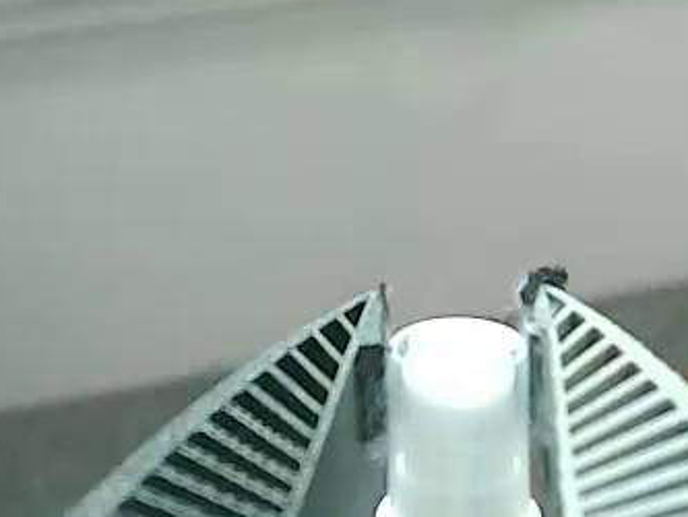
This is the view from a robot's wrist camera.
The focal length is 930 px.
Comparing pixel (x=385, y=247) with pixel (x=292, y=385), the object at greater depth is pixel (x=385, y=247).
Measured in 3D, the distance from pixel (x=618, y=255) to pixel (x=58, y=499) is 37 centimetres.
A straight line from pixel (x=120, y=406) to pixel (x=127, y=511) would be 51 centimetres long.
Of the two, pixel (x=127, y=511) and pixel (x=618, y=255), the one nearest the camera is pixel (x=127, y=511).
